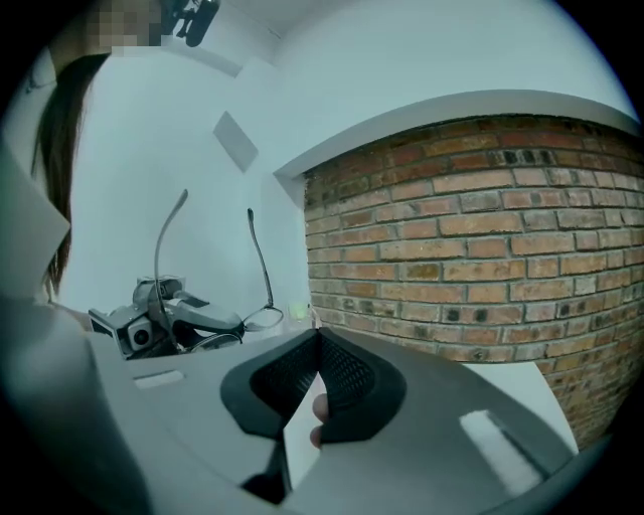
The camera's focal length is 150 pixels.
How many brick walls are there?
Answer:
There is one brick wall.
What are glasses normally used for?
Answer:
Helping someone see clearly
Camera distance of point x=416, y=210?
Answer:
15.1 inches
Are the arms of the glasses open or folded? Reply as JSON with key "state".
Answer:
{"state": "open"}
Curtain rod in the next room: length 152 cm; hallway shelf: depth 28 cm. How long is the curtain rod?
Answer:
152 cm
